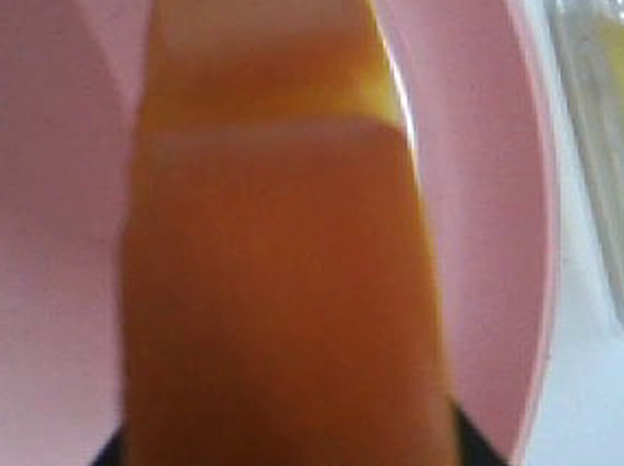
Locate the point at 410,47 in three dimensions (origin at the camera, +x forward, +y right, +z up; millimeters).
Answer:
(207, 19, 36)

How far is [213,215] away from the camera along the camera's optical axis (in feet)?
0.203

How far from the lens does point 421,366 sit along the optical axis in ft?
0.205

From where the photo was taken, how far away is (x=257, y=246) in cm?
6.2

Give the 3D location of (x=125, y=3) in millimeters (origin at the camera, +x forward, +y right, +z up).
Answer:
(182, -32, 39)

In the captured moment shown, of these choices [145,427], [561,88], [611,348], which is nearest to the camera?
[145,427]

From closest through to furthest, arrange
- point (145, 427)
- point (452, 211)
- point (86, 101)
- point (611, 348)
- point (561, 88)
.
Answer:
point (145, 427), point (86, 101), point (452, 211), point (561, 88), point (611, 348)

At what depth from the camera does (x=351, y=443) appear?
0.062m

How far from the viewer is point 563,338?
263 millimetres

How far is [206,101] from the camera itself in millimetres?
70

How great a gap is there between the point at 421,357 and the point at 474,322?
164 millimetres

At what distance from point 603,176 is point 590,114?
0.016 metres

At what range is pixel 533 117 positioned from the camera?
0.672 ft

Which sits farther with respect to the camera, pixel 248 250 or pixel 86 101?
pixel 86 101

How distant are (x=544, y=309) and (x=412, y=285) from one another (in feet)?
0.526

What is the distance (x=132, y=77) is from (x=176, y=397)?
132mm

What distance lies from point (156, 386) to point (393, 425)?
0.044 ft

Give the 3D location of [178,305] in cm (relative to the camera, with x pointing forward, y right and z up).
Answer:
(6.1, -0.8, -0.4)

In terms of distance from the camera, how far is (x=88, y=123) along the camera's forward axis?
18.4cm

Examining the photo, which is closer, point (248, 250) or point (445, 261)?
point (248, 250)

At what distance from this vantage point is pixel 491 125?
21.0 cm

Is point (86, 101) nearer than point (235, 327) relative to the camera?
No
